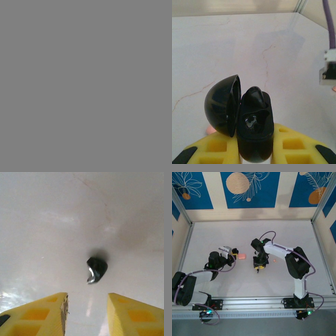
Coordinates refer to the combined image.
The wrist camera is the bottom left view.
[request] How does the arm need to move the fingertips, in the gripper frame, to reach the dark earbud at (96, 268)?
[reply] Head 7 millimetres right, 9 millimetres up and 22 millimetres forward.
